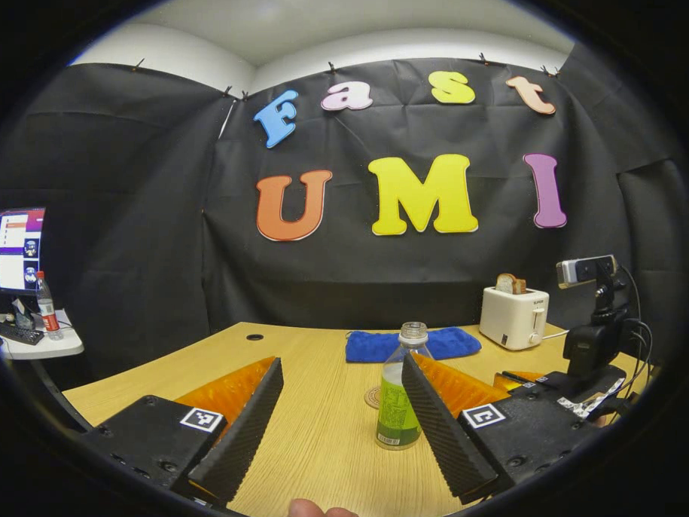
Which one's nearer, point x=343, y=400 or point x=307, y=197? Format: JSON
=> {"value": "point x=343, y=400"}
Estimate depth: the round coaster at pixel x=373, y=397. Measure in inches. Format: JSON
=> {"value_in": 13.1}
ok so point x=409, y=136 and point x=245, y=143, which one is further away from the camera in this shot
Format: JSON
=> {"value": "point x=245, y=143"}
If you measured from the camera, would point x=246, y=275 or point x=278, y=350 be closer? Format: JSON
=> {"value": "point x=278, y=350"}
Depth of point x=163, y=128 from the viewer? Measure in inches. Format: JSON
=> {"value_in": 26.1}
